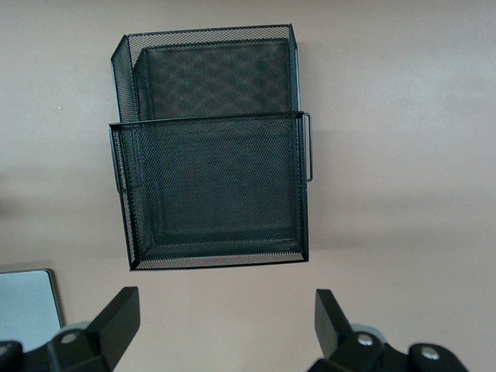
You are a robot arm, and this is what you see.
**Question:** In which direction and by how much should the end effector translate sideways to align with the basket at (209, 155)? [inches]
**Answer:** left: 2.2 inches

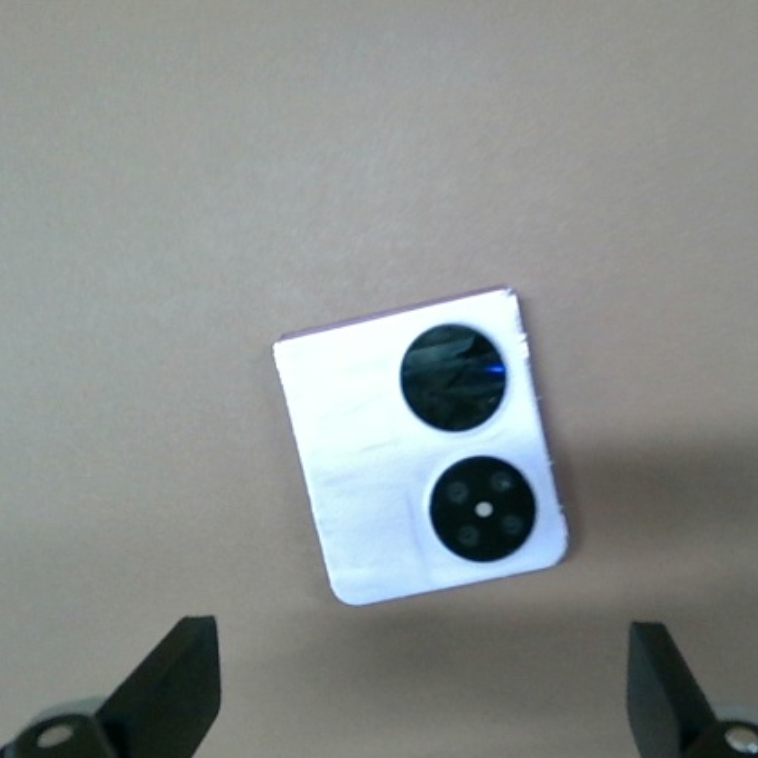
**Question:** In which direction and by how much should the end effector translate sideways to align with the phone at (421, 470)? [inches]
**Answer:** left: 0.2 inches

